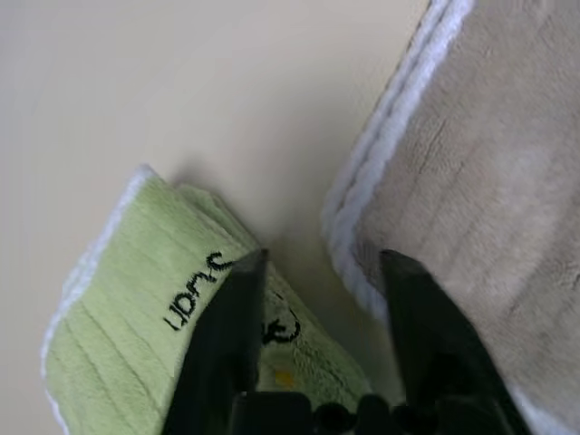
Say the depth of the point at <437, 231>. I need it in inches.
=> The depth is 6.2in.
Which of the point at <306, 297> and the point at <566, 294> is the camera farther from?
=> The point at <306, 297>, I'd say.
Is the camera more than 5.8in away from the point at <121, 39>?
=> Yes
